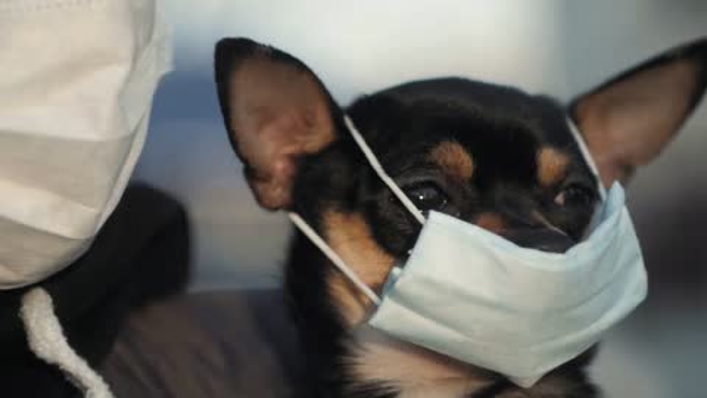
What's the distance between the spot at (560, 133) and the white medical mask on dog at pixel (505, 289)?
A: 0.184 m
B: 0.110 m
C: 0.066 m
D: 0.039 m
=> B
Depth to the white medical mask on dog at pixel (505, 289), please.
A: 0.651 m
B: 1.488 m
C: 0.430 m
D: 0.984 m
=> A
What depth does the camera see the spot at (395, 182) at?
A: 1.280 m
B: 0.693 m
=> B
Distance of the spot at (55, 8) from camera < 0.34 m?
A: Yes
B: No
=> B
Along the viewing direction, how far away is the spot at (560, 133)?
A: 1.145 m
B: 0.732 m
=> B
